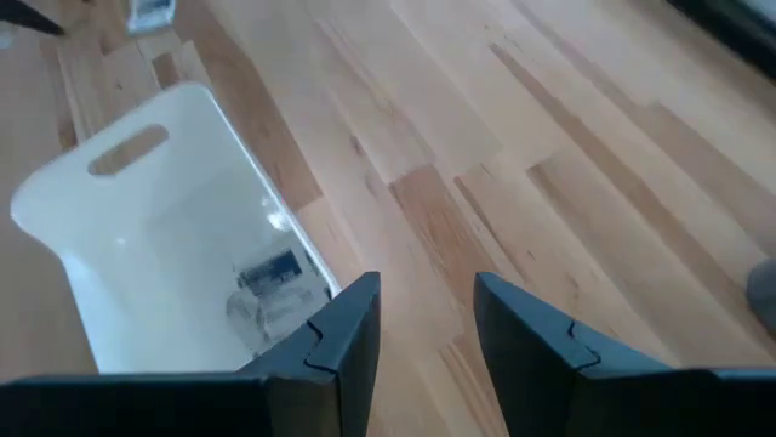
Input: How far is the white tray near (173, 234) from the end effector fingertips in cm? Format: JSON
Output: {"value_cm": 26.5}
